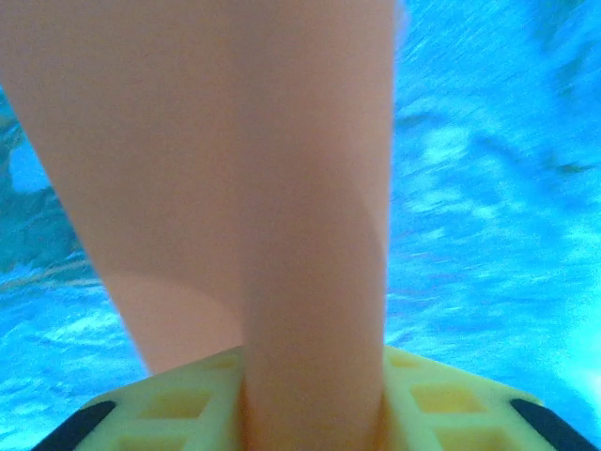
Of the spot at (405, 148) and the spot at (50, 348), the one with the larger depth is the spot at (405, 148).
In the real scene, the spot at (558, 283) and the spot at (408, 236) are separated by 0.12m, point to point.
The depth of the spot at (99, 19) is 0.09m.
Between the spot at (562, 228) and the spot at (392, 396), the one closer to the camera is the spot at (392, 396).
Comparing the spot at (408, 236) with the spot at (558, 283), the object at greater depth is the spot at (558, 283).
The distance separating the spot at (99, 19) and the spot at (562, 228) is roughly 0.22m.
The distance separating the spot at (405, 148) and the spot at (50, 348) is roughly 0.14m.
